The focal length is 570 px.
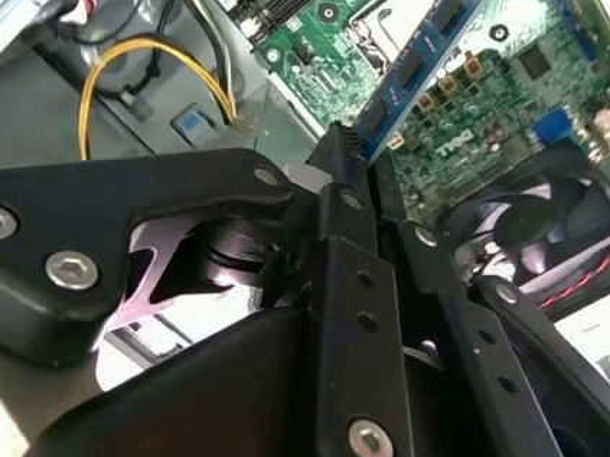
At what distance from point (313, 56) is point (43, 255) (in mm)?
304

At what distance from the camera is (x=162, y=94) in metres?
0.381

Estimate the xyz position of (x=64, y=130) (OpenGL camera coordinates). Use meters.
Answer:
(-0.141, 0.057, -0.332)

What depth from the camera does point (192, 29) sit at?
35.6 cm

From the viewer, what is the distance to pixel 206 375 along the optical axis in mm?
73

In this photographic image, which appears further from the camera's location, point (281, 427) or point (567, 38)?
point (567, 38)

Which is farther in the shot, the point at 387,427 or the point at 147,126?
the point at 147,126

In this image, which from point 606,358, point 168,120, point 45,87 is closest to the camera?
point 45,87

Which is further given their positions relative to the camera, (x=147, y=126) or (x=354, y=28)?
(x=147, y=126)

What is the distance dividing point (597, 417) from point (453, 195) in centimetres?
32.1

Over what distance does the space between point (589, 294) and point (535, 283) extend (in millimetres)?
24

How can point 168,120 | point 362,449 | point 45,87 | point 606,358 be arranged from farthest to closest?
1. point 606,358
2. point 168,120
3. point 45,87
4. point 362,449

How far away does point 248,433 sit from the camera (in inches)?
2.72

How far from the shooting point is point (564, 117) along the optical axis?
0.366m

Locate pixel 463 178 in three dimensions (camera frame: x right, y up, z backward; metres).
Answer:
(0.111, 0.036, -0.399)

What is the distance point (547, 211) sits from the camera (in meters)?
0.298

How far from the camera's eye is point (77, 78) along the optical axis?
0.368m

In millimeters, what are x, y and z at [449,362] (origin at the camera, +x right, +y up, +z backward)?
(23, -21, -92)

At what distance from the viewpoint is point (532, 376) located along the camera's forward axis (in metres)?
0.107

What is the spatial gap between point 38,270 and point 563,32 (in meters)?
0.355

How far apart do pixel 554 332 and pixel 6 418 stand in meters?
0.097

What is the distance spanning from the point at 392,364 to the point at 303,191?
2.20 inches

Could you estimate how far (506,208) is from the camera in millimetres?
321
